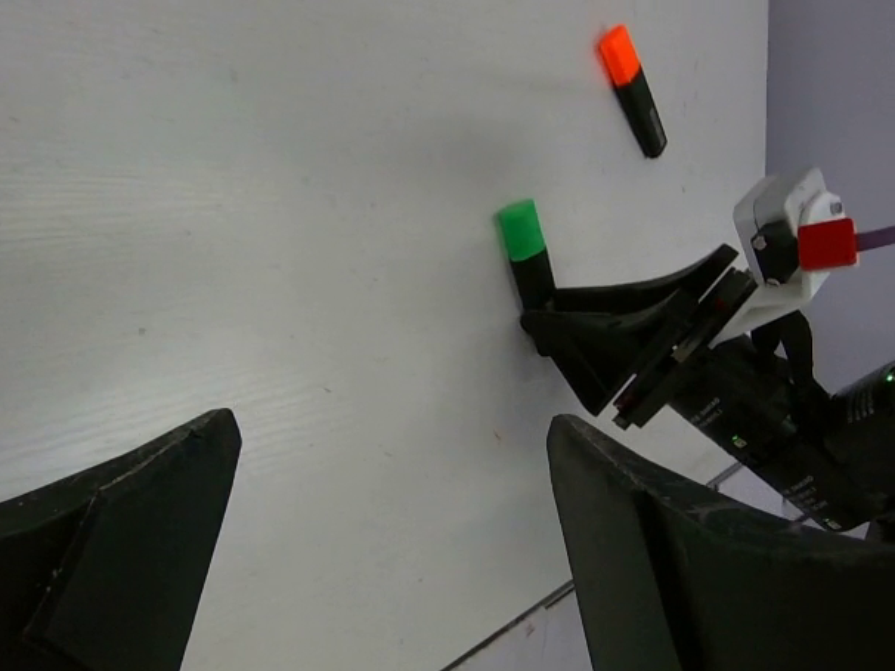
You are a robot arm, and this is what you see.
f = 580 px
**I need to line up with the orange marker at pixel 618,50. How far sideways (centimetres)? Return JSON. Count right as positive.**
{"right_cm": 15.1}

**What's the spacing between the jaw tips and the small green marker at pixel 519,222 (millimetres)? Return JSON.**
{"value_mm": 244}

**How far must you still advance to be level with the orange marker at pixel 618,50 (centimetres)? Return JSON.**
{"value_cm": 35.2}

